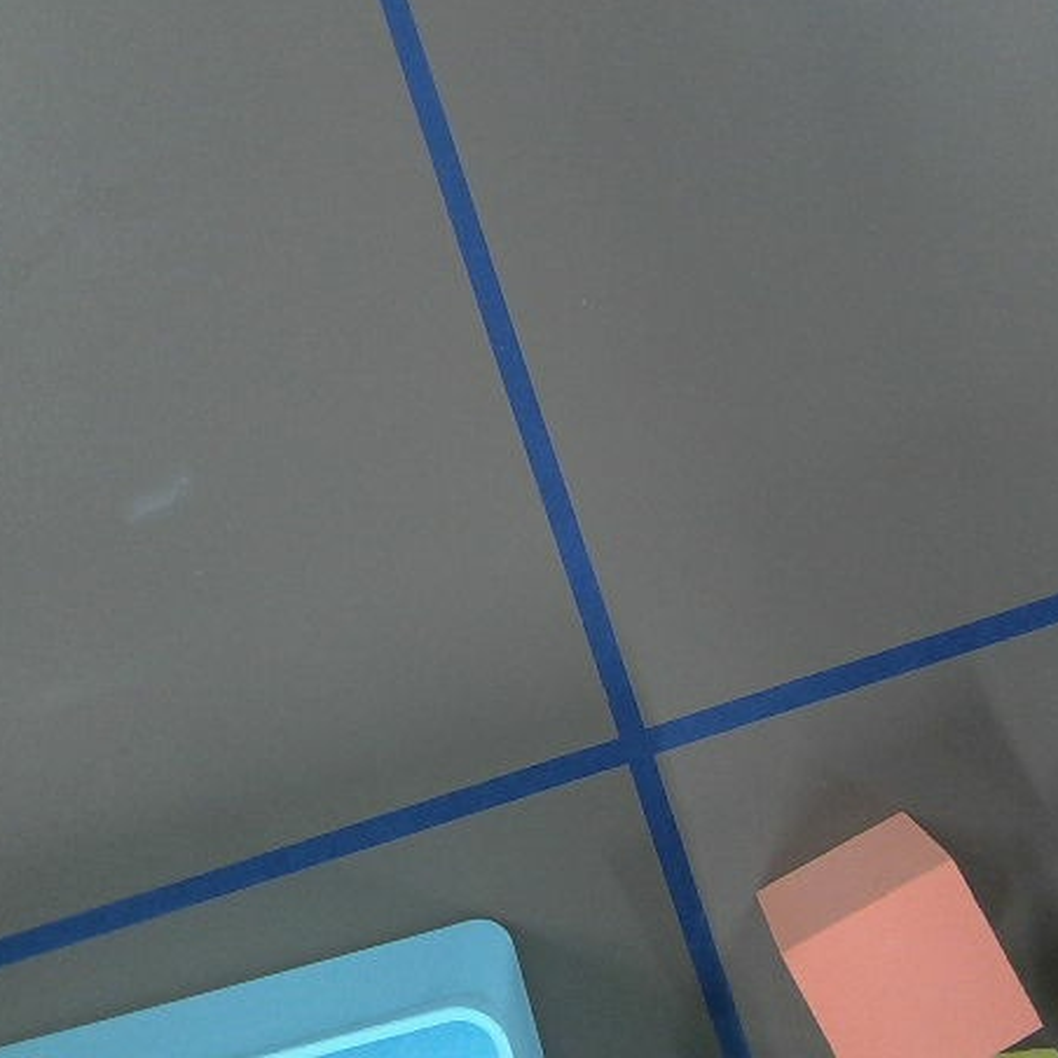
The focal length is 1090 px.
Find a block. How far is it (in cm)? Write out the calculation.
Location: (892, 953)
Endpoints: (809, 1008), (983, 915)
Size in the image = √((983 − 809)² + (1008 − 915)²) = 197 px
Actual size ≈ 6.0 cm
Depth = focal length × actual size ÷ size in the image = 1090 × 6.0 ÷ 197 = 33.2 cm
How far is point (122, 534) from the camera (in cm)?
39.8
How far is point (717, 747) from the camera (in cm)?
39.7
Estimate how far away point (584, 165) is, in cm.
40.0
